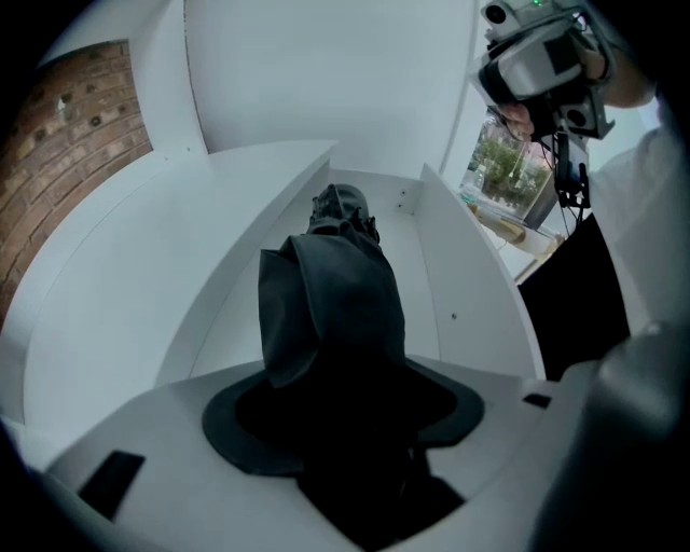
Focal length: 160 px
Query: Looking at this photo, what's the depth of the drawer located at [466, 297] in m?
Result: 0.136 m.
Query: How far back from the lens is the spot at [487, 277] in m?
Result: 0.110 m.
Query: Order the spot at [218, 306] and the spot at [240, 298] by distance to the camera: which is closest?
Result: The spot at [218, 306].
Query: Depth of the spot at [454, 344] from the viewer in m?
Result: 0.139 m.
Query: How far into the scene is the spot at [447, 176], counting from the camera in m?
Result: 0.522 m.
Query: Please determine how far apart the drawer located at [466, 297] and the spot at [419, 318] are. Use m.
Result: 0.063 m.
